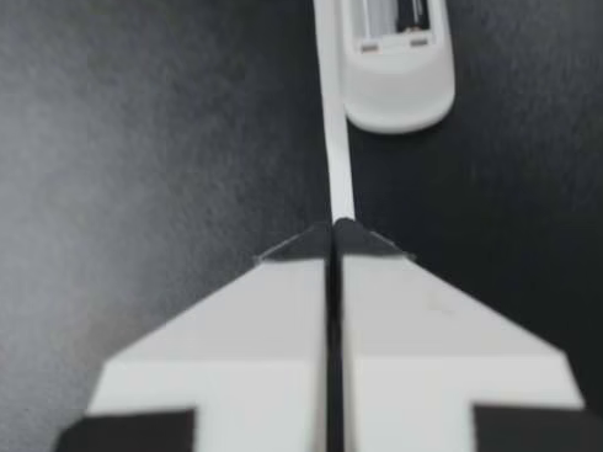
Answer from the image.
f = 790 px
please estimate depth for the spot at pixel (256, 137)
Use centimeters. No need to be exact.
Around 34 centimeters.
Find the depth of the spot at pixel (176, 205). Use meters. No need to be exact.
0.33 meters or so.
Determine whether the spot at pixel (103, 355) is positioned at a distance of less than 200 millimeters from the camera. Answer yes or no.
no
